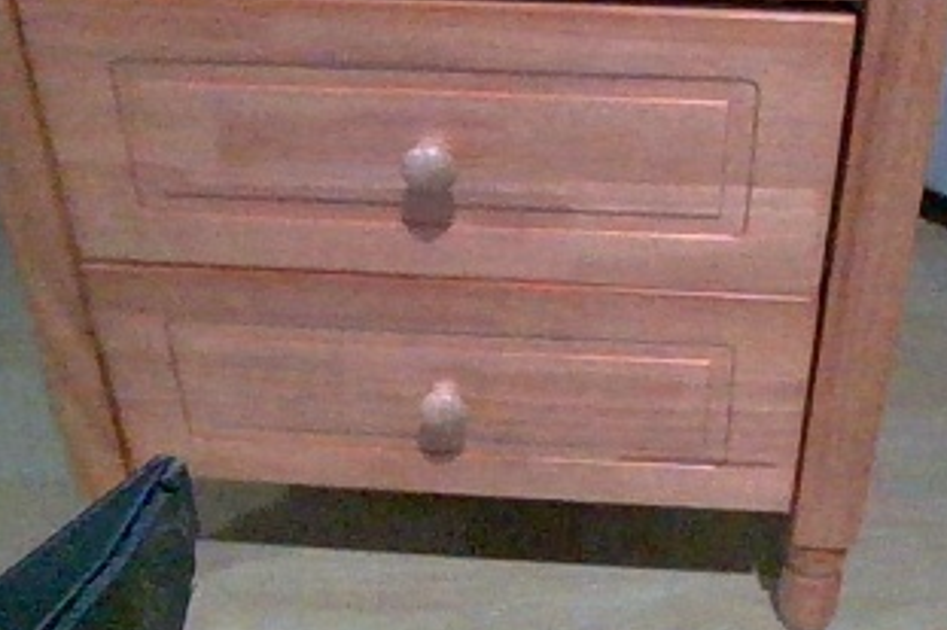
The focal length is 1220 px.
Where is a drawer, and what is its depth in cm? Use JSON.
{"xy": [503, 141], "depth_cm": 55.0}
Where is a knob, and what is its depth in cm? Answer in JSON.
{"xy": [443, 415], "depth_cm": 63.4}
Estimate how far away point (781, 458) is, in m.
0.641
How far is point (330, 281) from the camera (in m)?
0.598
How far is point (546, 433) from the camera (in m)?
0.641
